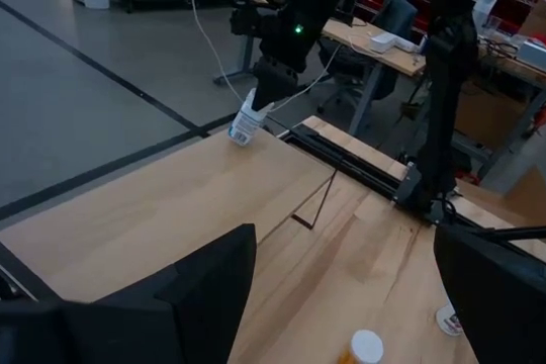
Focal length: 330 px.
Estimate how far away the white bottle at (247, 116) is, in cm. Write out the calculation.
True size ≈ 4.0 cm
Opposite edges: (239, 112), (261, 125)
Size in pixels = √((261 - 239)² + (125 - 112)²) = 26 px
Distance from the camera = focal length · true size / size in pixels = 330 · 4.0 / 26 = 50.8 cm
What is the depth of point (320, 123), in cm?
98.1
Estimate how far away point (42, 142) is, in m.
1.834
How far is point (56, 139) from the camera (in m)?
1.883
